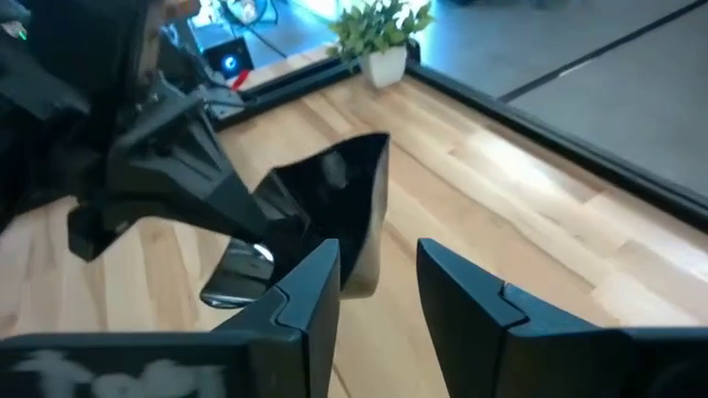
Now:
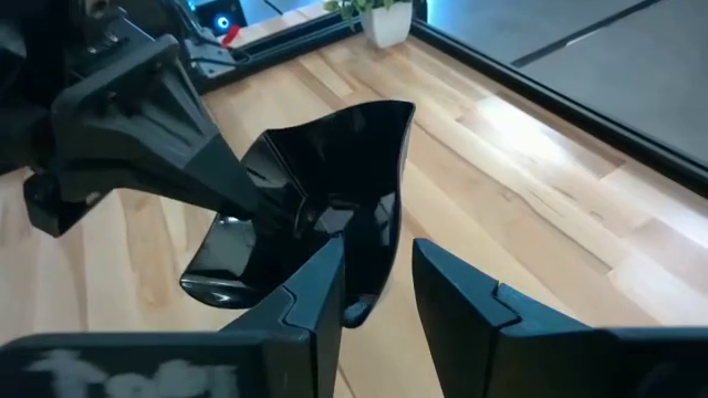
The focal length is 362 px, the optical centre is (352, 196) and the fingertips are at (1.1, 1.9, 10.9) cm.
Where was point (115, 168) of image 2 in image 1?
[150, 200]
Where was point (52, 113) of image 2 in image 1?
[108, 157]
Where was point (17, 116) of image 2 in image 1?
[77, 160]
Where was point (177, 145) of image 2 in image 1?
[200, 180]
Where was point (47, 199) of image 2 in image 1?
[85, 228]
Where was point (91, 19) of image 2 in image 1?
[140, 85]
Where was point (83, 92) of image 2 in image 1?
[132, 140]
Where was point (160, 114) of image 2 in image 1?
[187, 155]
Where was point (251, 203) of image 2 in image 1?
[261, 230]
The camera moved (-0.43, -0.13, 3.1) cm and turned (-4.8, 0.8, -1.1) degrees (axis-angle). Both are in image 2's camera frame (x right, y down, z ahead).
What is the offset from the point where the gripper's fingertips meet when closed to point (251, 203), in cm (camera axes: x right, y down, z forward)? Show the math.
Same point in image 1: (261, 230)
Lens distortion: small
Corrected for the turn = (261, 230) rotated by (4.8, -0.8, 1.1) degrees = (256, 198)
Parallax in x = 256 − 251 = 5 px, too small to triangulate
Depth by eye ≈ 16.4 cm
Right of the camera = (x − centre x) × depth / focal length = (251 − 352) × 16.4 / 362 = -4.6 cm
Down from the camera = (y − centre y) × depth / focal length = (203 − 196) × 16.4 / 362 = 0.3 cm
Offset = (right, down, depth) − fingertips = (-4.6, 0.3, 16.4) − (1.1, 1.9, 10.9) = (-5.7, -1.6, 5.5) cm
Would the fingertips close on that exact spot? no
